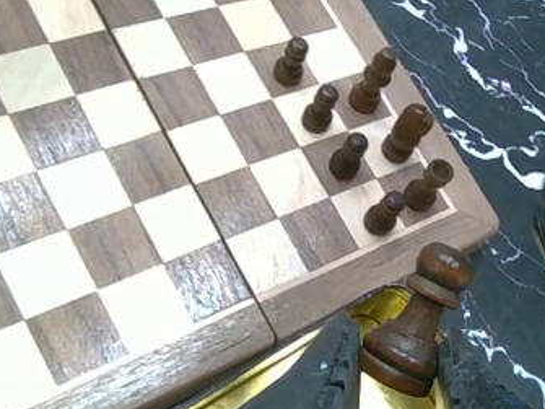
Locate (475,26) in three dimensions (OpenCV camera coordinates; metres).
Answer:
(0.137, -0.120, 0.467)

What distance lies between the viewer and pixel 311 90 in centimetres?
38.3

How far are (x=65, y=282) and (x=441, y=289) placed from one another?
0.220 metres

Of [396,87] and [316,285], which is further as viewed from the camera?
[396,87]

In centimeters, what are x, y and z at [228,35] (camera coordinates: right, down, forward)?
(-2.1, -8.8, 38.7)

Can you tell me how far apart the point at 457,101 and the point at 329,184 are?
128mm

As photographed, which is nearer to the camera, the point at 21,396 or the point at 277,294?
the point at 21,396

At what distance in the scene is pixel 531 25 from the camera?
18.89 inches

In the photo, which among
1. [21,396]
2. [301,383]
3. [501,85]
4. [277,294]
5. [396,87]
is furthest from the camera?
[501,85]

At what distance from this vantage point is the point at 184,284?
32.2cm

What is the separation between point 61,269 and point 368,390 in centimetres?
14.9

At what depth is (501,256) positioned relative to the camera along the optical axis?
391mm

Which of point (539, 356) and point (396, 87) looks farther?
point (396, 87)

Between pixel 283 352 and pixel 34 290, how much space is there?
0.109 metres

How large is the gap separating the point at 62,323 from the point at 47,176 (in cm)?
6.7

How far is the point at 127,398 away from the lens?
29.6cm

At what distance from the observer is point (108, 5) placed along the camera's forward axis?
37.9 centimetres

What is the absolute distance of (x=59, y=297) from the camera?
0.310 metres

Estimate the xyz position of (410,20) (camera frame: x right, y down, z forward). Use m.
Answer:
(0.090, -0.119, 0.456)

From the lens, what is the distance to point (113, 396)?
296 millimetres

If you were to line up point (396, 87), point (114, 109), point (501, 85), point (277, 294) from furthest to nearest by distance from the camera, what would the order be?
point (501, 85)
point (396, 87)
point (114, 109)
point (277, 294)

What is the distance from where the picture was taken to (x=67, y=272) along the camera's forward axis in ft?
1.035

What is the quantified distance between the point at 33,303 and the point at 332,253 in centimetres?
13.1
